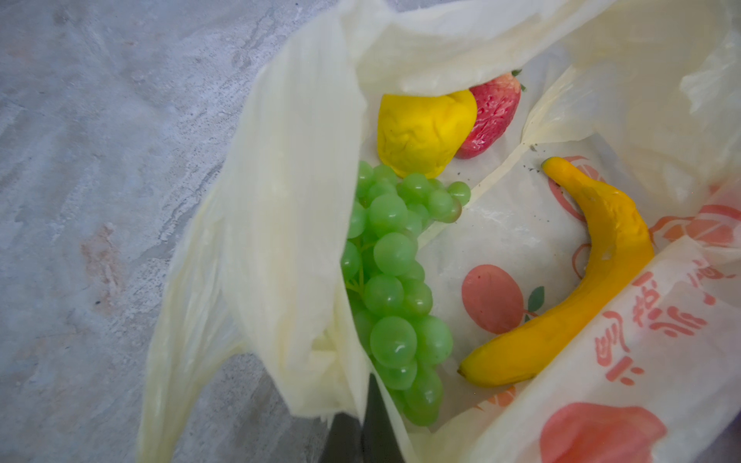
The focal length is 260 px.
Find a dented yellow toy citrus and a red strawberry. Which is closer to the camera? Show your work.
Dented yellow toy citrus: at (425, 126), depth ≈ 16.1 cm
Red strawberry: at (498, 93), depth ≈ 19.6 cm
Comparison: 16.1 < 19.6
Answer: dented yellow toy citrus
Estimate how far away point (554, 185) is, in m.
0.22
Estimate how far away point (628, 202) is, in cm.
18.6
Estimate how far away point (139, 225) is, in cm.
17.2
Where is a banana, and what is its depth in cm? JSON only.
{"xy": [513, 357], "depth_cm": 13.8}
